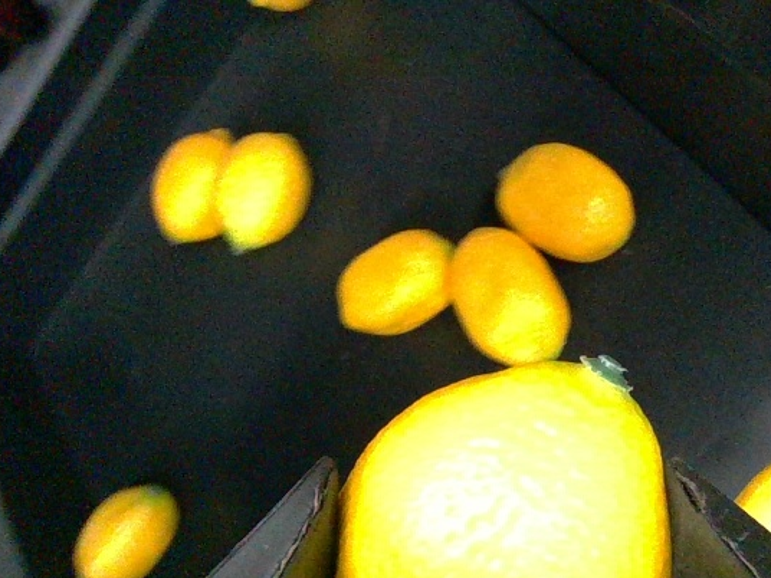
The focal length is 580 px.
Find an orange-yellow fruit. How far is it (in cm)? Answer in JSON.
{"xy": [560, 194], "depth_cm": 31.8}
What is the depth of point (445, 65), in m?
0.44
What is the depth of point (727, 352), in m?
0.31
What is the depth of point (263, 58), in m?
0.53
